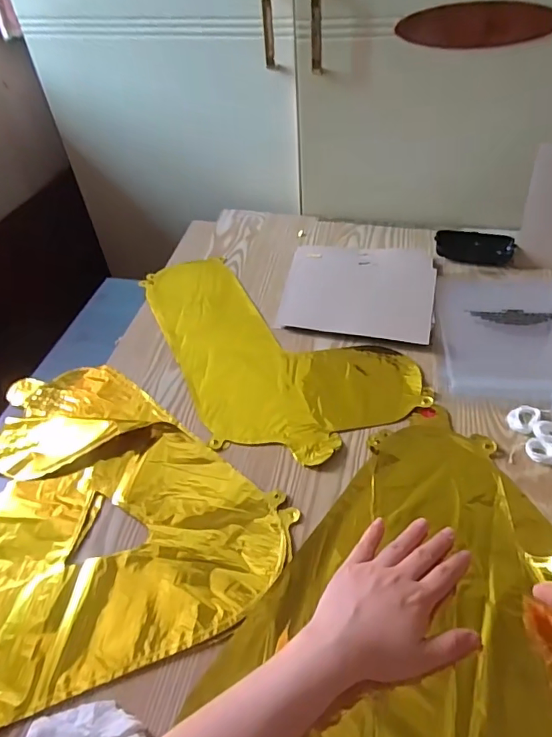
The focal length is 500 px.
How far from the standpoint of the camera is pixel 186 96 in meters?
1.112

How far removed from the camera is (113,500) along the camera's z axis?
495mm

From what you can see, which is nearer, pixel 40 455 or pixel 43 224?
pixel 40 455

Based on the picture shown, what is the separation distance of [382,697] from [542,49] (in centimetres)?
75.4

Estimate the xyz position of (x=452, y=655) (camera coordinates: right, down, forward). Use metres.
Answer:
(0.132, 0.214, 0.372)

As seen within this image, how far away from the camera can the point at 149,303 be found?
72.5 cm

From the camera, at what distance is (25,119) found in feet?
3.497

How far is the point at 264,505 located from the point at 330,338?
25.7 centimetres

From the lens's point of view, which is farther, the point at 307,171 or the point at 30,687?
the point at 307,171

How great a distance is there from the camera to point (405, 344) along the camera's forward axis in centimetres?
62.7

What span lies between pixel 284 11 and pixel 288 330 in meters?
0.446

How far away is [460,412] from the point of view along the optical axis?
1.799ft

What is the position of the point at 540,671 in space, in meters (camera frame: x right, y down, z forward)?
(0.198, 0.226, 0.372)

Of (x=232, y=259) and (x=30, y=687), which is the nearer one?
(x=30, y=687)

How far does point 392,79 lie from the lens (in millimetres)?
693

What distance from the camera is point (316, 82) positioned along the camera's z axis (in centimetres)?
70.6

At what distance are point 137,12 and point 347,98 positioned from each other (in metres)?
0.636

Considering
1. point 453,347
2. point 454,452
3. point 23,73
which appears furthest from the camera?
point 23,73

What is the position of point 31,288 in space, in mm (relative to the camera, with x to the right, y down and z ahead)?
(-568, -186, 1158)

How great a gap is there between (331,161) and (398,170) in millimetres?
105

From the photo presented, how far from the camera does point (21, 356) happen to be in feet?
3.762

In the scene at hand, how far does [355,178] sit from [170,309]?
0.368 meters

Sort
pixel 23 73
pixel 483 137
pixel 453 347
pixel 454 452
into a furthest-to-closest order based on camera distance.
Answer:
1. pixel 23 73
2. pixel 483 137
3. pixel 453 347
4. pixel 454 452
